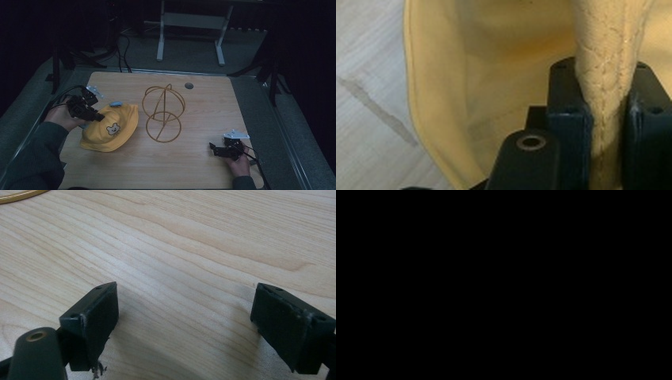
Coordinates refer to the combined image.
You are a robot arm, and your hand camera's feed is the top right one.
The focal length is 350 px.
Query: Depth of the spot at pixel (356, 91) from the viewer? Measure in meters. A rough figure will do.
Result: 0.30 meters
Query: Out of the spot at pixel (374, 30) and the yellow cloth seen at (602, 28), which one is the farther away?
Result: the spot at pixel (374, 30)
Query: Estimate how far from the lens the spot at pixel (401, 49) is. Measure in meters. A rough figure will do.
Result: 0.30 meters
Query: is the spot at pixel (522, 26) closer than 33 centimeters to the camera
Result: yes
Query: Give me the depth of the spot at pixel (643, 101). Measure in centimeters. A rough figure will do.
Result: 8 centimeters
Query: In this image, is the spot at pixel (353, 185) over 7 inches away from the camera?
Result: yes
